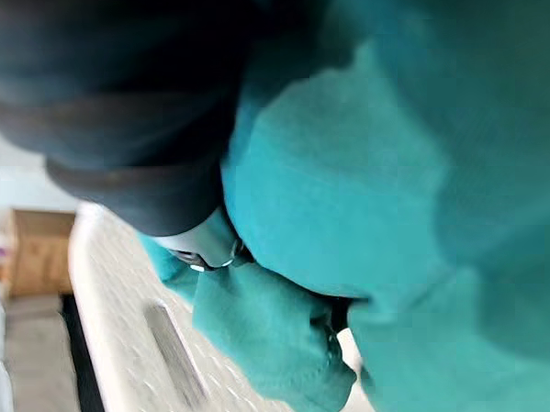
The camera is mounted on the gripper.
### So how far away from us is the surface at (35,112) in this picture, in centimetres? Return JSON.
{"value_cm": 4.8}

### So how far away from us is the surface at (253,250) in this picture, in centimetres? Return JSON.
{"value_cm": 7.8}

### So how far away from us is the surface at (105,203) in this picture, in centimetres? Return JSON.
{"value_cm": 6.5}

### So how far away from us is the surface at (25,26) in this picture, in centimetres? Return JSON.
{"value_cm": 4.6}

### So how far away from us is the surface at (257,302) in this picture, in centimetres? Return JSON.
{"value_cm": 9.3}

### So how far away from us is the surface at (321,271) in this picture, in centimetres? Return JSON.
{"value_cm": 7.0}

